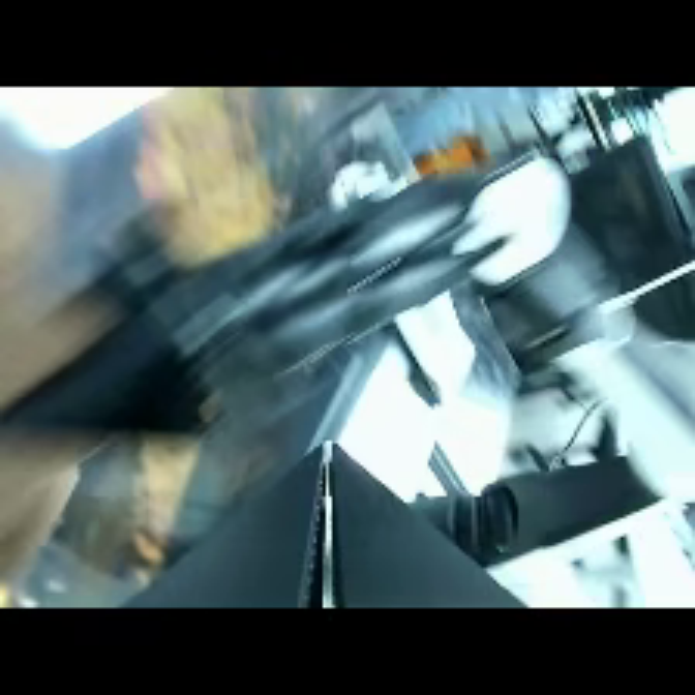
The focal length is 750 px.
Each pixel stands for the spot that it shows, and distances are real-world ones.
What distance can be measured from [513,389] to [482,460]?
212 mm

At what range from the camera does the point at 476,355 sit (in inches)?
45.24

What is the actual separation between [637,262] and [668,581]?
705 mm

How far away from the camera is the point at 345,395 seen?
848mm

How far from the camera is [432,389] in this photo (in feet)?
3.285

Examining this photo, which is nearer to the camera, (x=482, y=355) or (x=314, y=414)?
(x=314, y=414)

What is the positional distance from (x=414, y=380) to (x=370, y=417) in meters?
0.129

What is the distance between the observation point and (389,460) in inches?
34.67

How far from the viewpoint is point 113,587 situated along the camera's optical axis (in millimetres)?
572

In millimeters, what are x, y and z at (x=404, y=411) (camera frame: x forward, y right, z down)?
(938, 102, 65)

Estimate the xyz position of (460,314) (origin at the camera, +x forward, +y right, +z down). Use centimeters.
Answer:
(113.2, 20.7, -6.8)

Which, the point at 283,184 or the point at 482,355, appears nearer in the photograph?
the point at 283,184

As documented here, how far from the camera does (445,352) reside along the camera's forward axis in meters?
1.027

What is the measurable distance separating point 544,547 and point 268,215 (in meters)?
0.432

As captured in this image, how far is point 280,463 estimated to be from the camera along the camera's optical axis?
73.9cm

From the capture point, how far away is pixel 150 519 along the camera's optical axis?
23.84 inches

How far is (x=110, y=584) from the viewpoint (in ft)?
1.874

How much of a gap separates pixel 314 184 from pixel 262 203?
0.379 feet

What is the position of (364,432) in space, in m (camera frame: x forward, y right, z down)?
(0.851, 0.046, 0.084)

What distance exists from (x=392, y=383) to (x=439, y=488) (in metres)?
0.148
